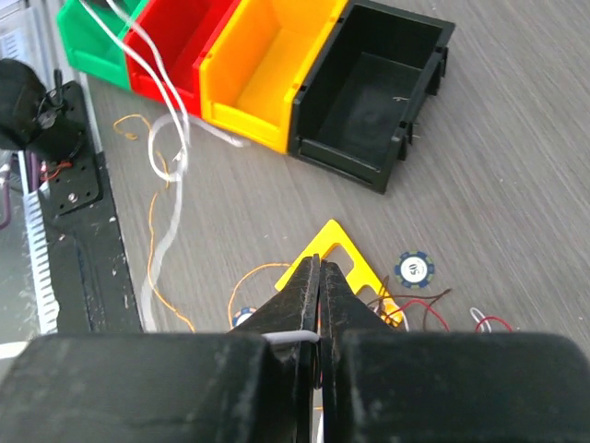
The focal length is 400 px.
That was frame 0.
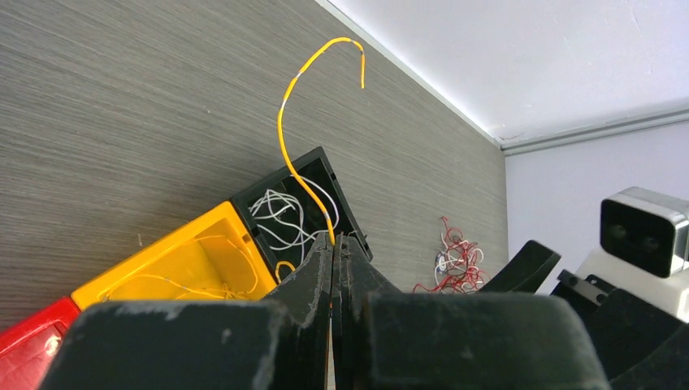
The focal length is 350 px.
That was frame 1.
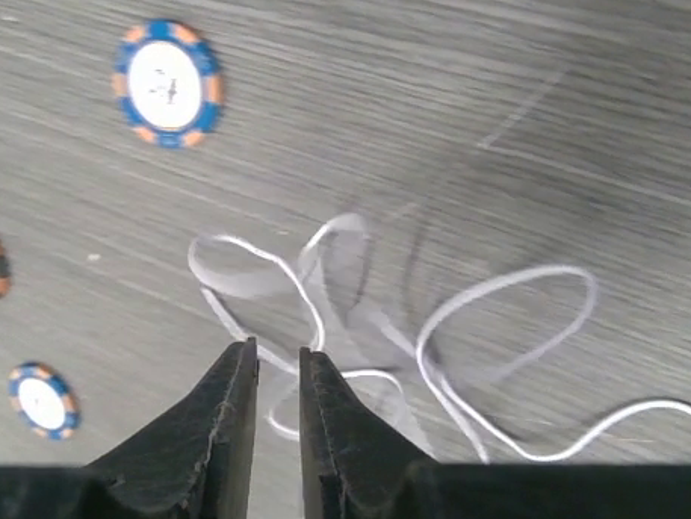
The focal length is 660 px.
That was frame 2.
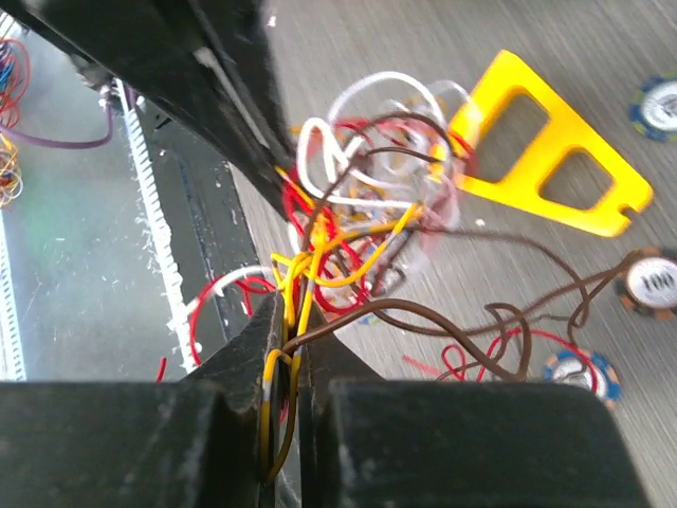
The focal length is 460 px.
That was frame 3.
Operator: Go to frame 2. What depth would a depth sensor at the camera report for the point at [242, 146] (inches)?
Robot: 8.2
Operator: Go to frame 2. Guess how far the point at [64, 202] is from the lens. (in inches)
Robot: 9.7
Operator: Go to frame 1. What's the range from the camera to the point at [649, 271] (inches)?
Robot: 7.9
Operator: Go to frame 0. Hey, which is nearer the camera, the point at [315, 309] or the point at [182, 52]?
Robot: point at [315, 309]
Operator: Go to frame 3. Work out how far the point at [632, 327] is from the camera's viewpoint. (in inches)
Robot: 11.0
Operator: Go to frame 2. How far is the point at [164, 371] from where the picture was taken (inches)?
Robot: 10.2
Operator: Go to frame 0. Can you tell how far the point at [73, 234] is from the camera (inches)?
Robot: 21.1
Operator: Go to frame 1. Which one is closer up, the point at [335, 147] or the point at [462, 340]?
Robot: point at [462, 340]
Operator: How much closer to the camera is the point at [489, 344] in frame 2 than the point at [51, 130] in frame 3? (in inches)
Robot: 17.0
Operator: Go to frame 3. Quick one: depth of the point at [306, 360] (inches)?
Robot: 3.6
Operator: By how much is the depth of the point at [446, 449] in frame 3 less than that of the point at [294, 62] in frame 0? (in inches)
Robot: 19.1
